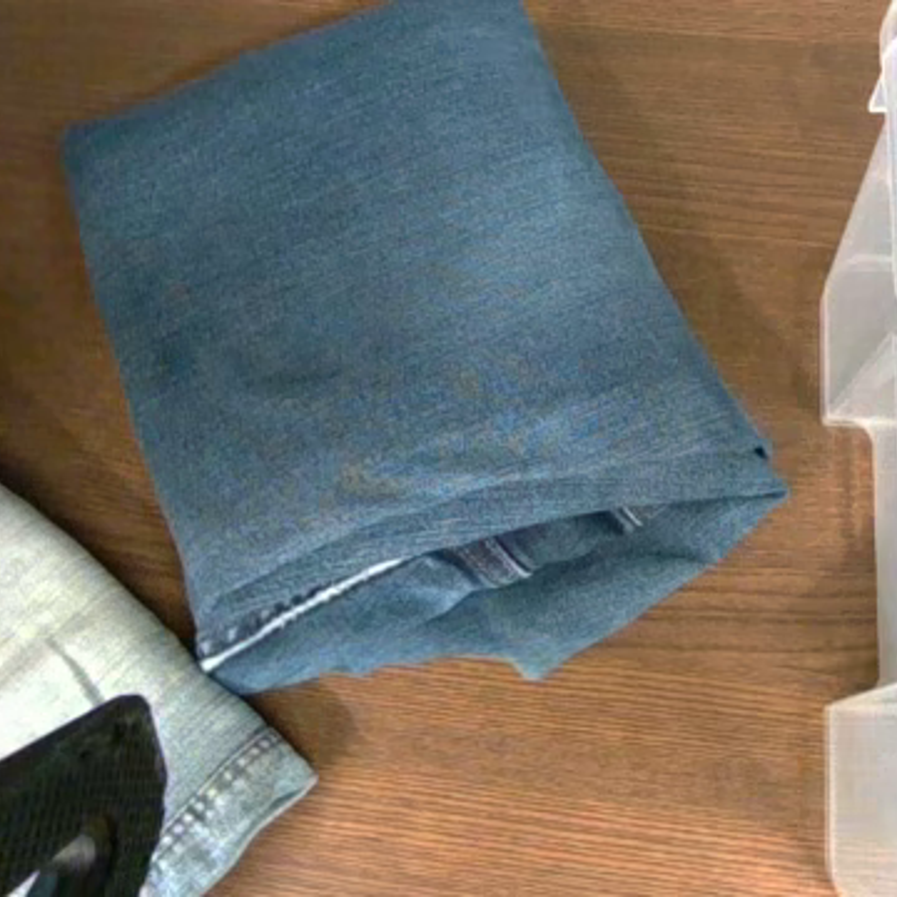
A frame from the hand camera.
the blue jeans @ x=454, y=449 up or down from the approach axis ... down
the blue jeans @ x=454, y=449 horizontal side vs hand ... left
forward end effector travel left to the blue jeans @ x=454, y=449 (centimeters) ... 15.6
